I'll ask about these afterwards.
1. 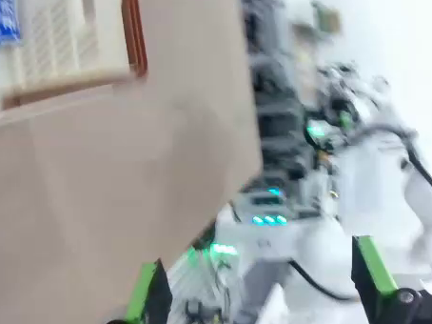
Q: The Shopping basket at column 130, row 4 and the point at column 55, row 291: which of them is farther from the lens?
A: the point at column 55, row 291
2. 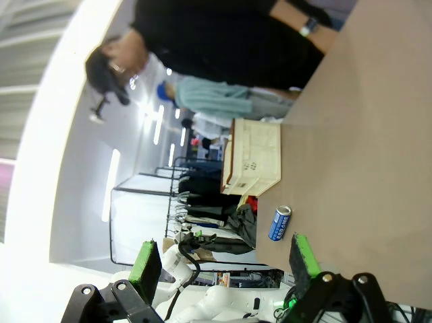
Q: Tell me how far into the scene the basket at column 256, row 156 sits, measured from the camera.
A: 961 mm
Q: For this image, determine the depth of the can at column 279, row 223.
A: 823 mm
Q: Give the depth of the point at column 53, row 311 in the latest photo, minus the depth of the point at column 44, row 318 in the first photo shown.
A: 1126 mm
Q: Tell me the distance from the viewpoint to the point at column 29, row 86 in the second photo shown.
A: 2065 mm
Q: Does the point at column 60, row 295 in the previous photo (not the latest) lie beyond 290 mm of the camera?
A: yes
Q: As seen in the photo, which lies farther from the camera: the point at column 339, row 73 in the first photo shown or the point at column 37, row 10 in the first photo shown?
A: the point at column 339, row 73 in the first photo shown
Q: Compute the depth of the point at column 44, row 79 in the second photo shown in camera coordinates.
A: 2047 mm
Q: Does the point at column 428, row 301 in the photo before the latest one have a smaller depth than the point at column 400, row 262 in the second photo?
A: yes
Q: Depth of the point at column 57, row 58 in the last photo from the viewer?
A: 2122 mm
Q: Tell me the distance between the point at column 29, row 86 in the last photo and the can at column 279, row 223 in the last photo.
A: 2770 mm
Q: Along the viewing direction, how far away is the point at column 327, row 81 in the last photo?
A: 605 mm
